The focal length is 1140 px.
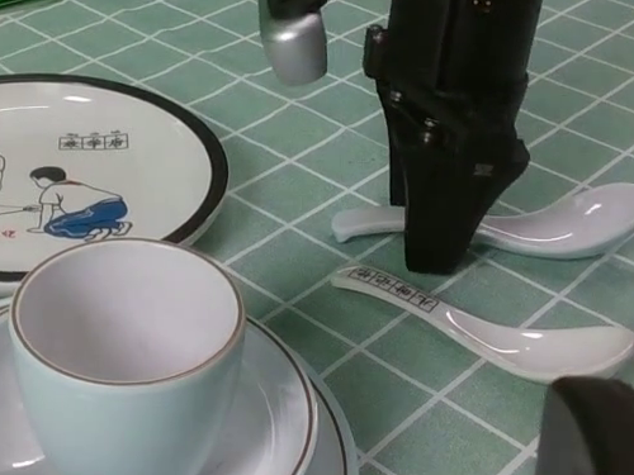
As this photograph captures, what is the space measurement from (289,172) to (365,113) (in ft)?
0.273

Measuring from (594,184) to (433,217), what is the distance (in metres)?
0.153

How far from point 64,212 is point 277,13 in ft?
0.535

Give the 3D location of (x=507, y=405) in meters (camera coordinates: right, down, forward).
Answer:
(0.075, 0.067, 0.476)

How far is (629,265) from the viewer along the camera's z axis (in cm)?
56.7

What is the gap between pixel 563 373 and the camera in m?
0.471

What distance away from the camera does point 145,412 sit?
335 millimetres

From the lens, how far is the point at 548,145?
0.660 meters

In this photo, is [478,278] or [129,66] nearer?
[478,278]

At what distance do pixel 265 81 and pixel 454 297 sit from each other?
21.6 centimetres

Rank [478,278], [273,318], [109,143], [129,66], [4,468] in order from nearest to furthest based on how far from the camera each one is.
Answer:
[4,468]
[273,318]
[478,278]
[109,143]
[129,66]

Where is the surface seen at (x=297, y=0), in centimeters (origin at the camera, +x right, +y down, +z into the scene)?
(-0.7, -9.3, 44.4)

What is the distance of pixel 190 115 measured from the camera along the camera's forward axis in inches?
23.58

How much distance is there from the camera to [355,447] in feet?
1.464

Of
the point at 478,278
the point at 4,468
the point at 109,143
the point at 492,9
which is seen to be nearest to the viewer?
the point at 4,468

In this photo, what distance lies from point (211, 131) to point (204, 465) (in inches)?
8.67

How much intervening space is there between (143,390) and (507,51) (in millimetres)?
222

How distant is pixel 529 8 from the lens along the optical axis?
462 millimetres

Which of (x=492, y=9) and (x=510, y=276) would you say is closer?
(x=492, y=9)

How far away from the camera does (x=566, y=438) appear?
11.2 cm

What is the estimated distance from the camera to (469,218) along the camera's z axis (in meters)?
0.511

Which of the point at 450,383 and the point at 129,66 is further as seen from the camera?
the point at 129,66

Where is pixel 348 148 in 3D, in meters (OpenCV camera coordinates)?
(0.017, -0.049, 0.632)
